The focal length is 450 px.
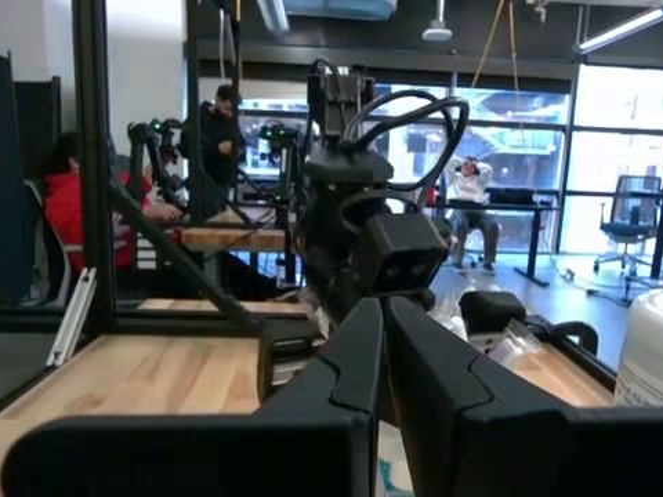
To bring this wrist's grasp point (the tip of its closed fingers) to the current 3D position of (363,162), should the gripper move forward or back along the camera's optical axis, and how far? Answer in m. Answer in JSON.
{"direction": "forward", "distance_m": 0.220}

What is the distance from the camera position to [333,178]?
1.022ft

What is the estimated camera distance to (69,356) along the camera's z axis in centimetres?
62.7

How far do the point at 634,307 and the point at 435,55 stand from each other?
4707mm

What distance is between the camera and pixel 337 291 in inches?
12.60

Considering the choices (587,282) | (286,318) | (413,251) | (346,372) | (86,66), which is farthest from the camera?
(587,282)

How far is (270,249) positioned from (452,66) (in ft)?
11.802

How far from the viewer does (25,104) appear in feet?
10.738

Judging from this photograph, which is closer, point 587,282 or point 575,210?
point 587,282

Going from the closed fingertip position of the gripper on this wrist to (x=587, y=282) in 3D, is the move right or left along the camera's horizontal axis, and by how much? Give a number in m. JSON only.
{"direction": "right", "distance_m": 2.364}

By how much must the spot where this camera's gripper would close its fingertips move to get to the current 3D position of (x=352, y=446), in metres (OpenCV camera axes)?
(-0.013, -0.003, -0.075)

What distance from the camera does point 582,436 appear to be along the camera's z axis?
0.035 m

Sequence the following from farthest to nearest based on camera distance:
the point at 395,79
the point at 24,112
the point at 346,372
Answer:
the point at 395,79
the point at 24,112
the point at 346,372

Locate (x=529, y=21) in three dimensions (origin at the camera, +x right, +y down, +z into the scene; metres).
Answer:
(1.990, -2.279, 4.384)

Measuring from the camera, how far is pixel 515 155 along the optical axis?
15.479 ft

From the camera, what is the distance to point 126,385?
1.837ft

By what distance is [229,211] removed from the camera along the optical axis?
209.6cm

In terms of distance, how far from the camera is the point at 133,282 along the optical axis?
1.831 meters

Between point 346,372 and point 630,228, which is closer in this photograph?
point 346,372

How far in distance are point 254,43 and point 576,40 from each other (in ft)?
10.605

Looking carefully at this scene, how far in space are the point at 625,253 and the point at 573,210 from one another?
70.1 centimetres

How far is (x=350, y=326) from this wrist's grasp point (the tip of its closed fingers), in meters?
0.024

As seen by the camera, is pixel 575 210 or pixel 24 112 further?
pixel 575 210

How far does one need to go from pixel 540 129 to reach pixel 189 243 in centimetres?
423.9

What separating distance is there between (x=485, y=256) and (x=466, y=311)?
4394 millimetres

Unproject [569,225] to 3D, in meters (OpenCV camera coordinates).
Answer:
(2.617, -0.251, 4.818)

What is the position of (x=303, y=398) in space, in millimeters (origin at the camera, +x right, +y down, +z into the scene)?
(-4, 20, 62)
